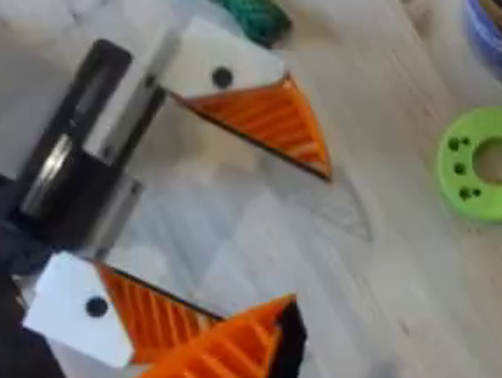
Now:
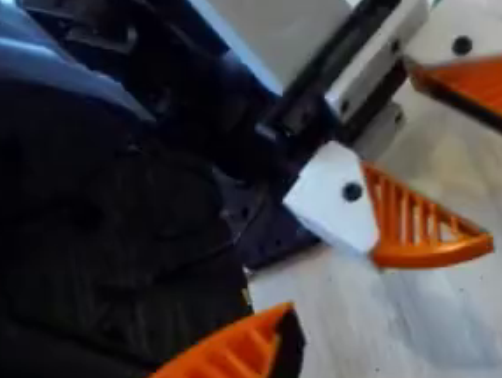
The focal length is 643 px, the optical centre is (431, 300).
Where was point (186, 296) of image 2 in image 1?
out of view
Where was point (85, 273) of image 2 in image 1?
out of view
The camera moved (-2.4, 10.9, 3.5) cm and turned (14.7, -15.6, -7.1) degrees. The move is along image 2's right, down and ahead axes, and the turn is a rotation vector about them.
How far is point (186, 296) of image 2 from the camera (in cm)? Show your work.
In image 1: out of view, so can't triangulate
Depth ≈ 168.7 cm
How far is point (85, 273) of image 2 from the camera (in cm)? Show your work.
In image 1: out of view, so can't triangulate
Depth ≈ 177.8 cm
